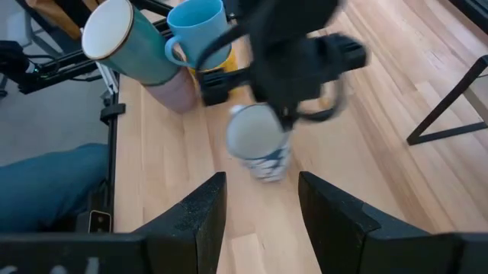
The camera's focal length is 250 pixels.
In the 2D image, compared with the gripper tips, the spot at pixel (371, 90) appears higher.
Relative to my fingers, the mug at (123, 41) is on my left.
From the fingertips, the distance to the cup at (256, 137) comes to 21.4 centimetres.
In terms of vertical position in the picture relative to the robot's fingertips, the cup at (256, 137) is further up.
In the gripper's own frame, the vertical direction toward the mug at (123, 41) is up.
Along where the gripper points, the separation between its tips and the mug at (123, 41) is 24.1 centimetres.
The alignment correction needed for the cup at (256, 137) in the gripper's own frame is 1.0 centimetres to the right and 5.6 centimetres down.
